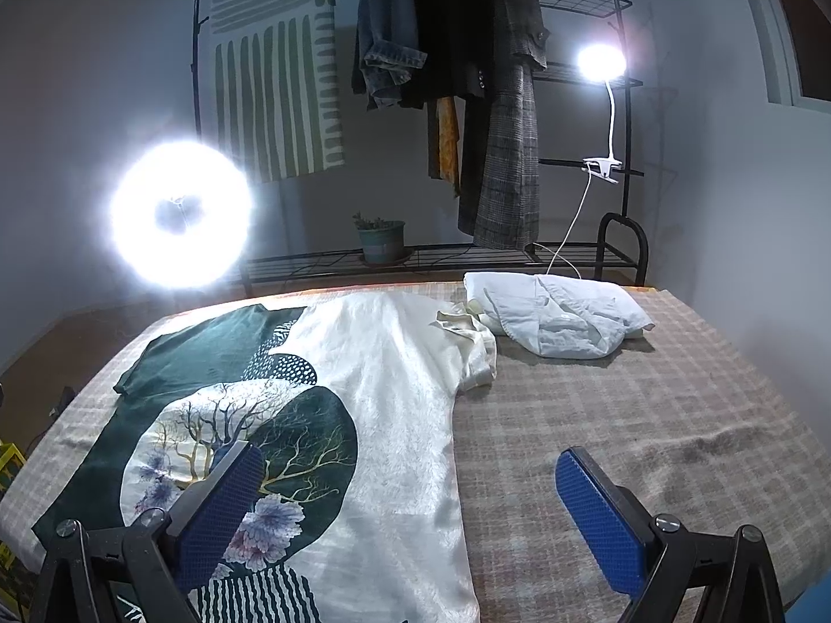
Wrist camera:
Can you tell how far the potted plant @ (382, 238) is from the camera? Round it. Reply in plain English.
The camera is separated from the potted plant @ (382, 238) by 102 centimeters.
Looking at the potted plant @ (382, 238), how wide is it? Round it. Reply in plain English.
The physical width of the potted plant @ (382, 238) comes out to 13 centimeters.
